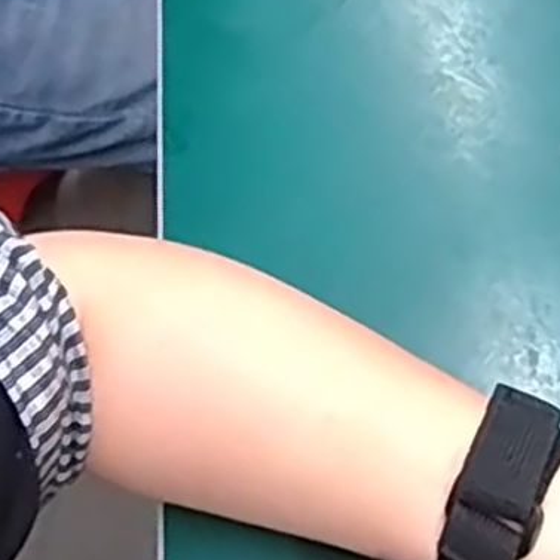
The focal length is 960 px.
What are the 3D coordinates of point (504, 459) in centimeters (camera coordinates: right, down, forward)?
(6.2, 5.0, 26.8)

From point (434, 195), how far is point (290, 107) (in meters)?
0.086

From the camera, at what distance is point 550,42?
418 millimetres

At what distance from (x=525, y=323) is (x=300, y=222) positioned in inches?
4.20

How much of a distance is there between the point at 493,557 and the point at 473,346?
0.109 meters

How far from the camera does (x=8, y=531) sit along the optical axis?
11.09 inches

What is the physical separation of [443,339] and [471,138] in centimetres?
9.2

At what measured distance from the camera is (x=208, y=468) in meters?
0.302

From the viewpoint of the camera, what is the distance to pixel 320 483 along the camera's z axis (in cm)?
29.3

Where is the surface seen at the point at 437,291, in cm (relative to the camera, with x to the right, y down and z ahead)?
(6.3, 0.5, 37.9)

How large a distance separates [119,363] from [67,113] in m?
0.433

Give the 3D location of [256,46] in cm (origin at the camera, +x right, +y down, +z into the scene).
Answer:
(-1.2, -11.3, 45.9)

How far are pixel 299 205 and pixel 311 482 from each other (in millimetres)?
152

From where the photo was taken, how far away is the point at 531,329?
35.7 cm

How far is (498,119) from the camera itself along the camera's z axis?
405mm

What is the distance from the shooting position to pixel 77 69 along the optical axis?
0.692 m

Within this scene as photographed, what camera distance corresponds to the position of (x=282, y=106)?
44.1 centimetres

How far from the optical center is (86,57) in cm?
68.9
